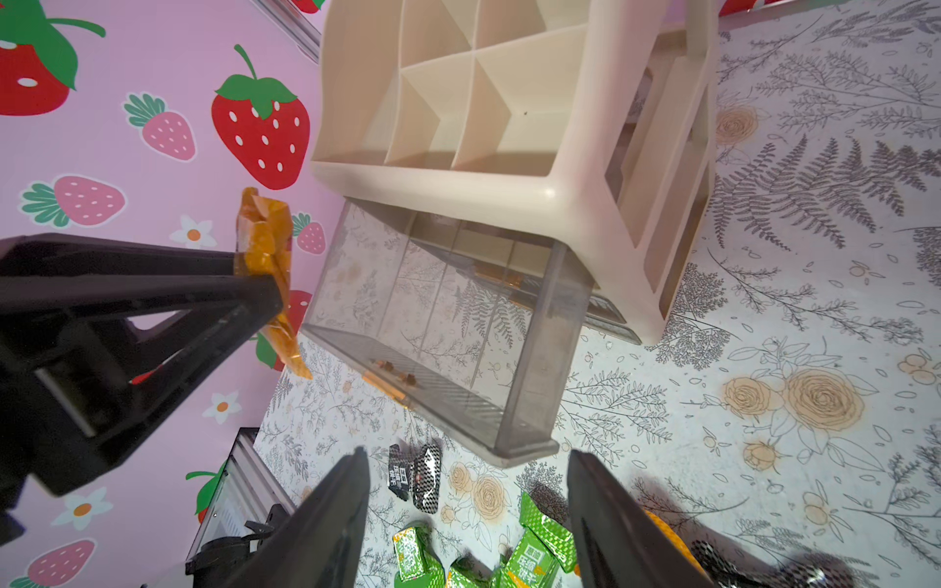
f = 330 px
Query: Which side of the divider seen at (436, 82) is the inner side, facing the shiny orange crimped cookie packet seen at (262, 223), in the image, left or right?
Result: Left.
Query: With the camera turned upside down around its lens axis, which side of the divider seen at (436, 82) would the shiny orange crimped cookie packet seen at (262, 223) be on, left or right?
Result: Right.
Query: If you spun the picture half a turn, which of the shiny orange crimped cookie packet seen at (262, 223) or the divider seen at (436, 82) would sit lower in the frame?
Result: The divider.
